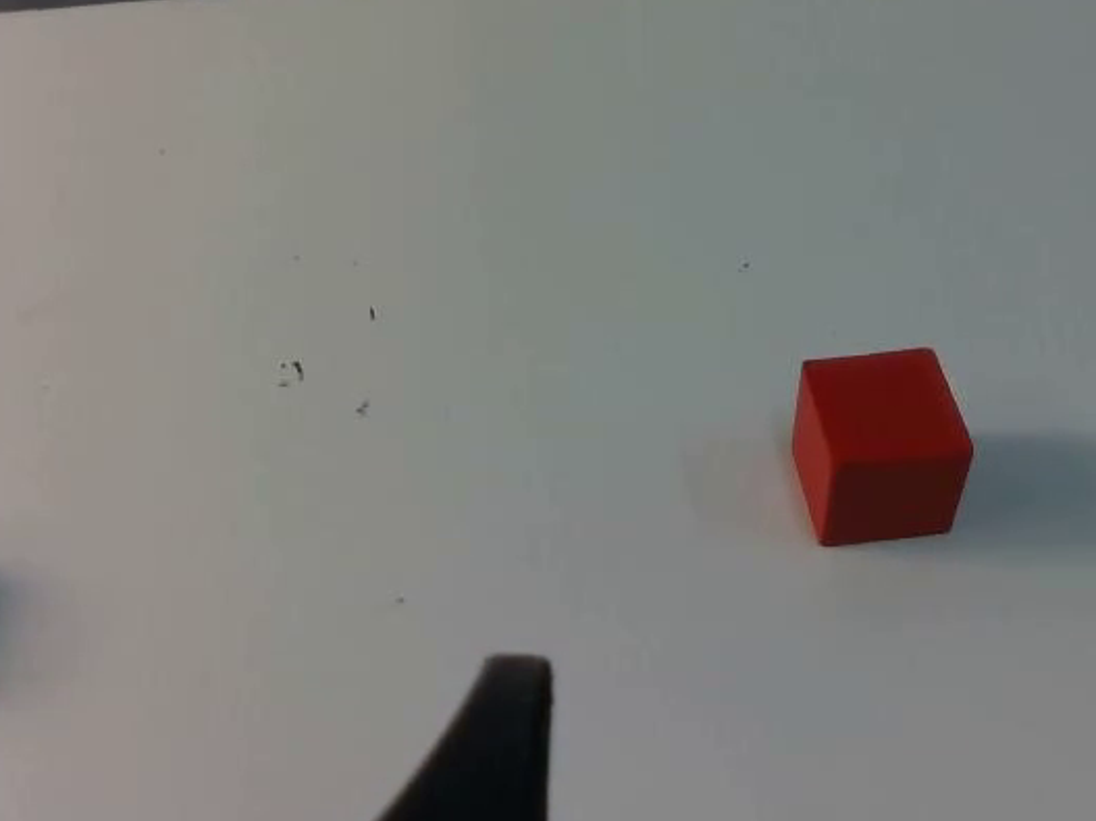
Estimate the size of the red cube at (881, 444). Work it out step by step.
Actual span ≈ 6.8 cm
Endpoints: (871, 353), (892, 539)
Span in the image = sqrt((892 - 871)^2 + (539 - 353)^2) = 187 px
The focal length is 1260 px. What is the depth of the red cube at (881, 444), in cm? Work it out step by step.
Distance = focal length * actual span / span in the image = 1260 * 6.8 / 187 = 45.8 cm
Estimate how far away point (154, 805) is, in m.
0.408
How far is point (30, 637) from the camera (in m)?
0.450
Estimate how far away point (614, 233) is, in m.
0.581
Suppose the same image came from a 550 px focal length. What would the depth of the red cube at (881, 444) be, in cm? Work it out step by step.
Distance = focal length * actual span / span in the image = 550 * 6.8 / 187 = 20.0 cm
